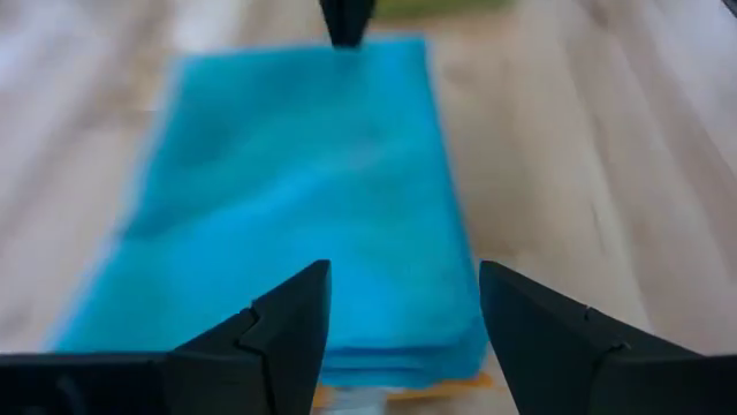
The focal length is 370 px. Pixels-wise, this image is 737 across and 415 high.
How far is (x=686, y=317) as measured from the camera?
17.0 cm

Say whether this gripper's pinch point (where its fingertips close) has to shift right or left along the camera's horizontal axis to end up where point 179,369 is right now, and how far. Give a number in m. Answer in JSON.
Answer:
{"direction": "left", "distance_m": 0.030}

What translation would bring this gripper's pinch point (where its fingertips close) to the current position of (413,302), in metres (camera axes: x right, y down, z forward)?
(0.006, 0.017, 0.037)

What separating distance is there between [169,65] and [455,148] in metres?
0.242

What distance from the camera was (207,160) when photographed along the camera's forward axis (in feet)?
0.604

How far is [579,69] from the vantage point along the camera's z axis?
10.69 inches

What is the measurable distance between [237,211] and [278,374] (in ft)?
0.388

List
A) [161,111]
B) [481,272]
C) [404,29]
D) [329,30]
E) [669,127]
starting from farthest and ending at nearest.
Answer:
[404,29], [161,111], [669,127], [329,30], [481,272]

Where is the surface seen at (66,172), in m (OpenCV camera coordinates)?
(-0.201, -0.026, 0.242)

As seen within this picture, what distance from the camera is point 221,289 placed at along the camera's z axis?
14.7 centimetres

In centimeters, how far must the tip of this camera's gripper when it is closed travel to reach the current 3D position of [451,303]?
4.5

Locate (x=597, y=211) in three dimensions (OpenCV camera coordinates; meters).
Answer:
(0.124, 0.000, 0.204)

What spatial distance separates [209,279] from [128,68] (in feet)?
0.822

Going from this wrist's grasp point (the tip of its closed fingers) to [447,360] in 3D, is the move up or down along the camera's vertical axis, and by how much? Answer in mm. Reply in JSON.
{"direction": "down", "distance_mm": 37}

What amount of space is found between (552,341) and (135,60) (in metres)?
0.366

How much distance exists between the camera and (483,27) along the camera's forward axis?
0.309 metres

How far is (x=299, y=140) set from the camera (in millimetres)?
196

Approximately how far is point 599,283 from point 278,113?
0.186m

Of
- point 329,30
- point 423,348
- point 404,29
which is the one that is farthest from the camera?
point 404,29

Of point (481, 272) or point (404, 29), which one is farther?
point (404, 29)

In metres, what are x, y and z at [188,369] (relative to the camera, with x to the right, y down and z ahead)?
(-0.019, 0.017, 0.039)

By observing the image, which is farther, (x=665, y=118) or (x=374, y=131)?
(x=665, y=118)

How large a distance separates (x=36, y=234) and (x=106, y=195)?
42mm

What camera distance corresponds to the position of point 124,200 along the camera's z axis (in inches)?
8.91

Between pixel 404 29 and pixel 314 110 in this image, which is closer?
pixel 314 110

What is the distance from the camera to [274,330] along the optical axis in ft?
0.214

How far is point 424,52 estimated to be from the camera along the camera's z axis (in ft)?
0.734
